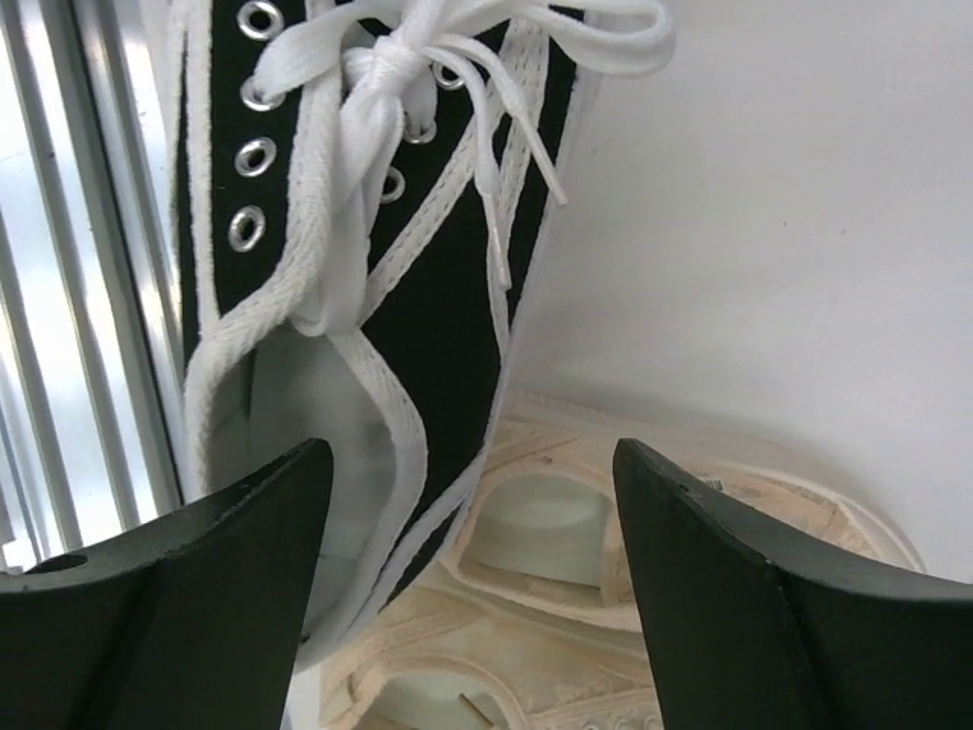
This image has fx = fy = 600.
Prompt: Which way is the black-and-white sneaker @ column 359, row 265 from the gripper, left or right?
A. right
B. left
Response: B

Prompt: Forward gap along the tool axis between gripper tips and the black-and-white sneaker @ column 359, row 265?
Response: 0.011m

